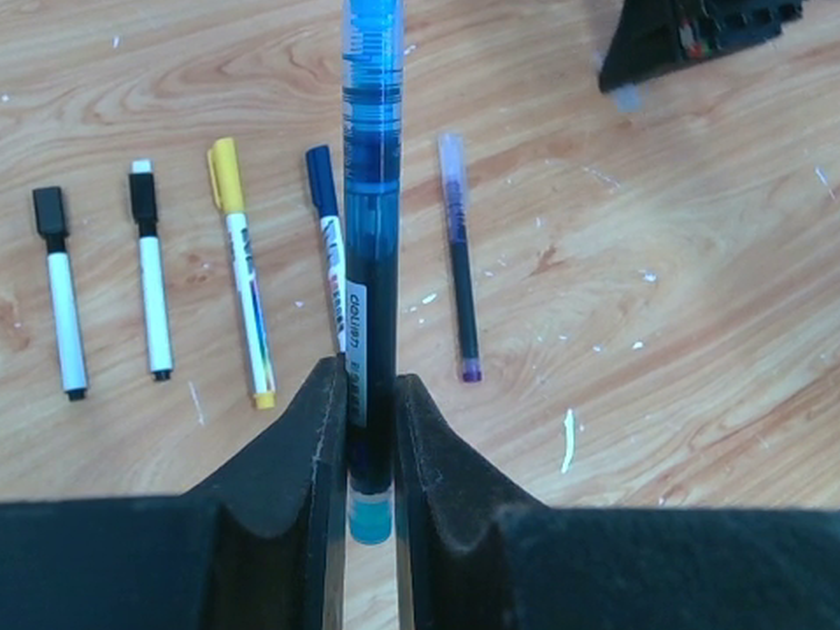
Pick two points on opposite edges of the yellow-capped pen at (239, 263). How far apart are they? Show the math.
Real size ≈ 14.0 cm
Opposite edges: (219, 139), (264, 407)
Size in the image = √((264 - 219)² + (407 - 139)²) = 272 px
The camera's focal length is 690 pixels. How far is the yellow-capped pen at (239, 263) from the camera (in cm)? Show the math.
Distance from the camera = focal length × real size / size in the image = 690 × 14.0 / 272 = 35.5 cm
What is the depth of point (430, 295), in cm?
37.1
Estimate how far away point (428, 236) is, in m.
0.380
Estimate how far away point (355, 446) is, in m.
0.130
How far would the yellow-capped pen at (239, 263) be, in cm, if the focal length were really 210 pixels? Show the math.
Distance from the camera = focal length × real size / size in the image = 210 × 14.0 / 272 = 10.8 cm
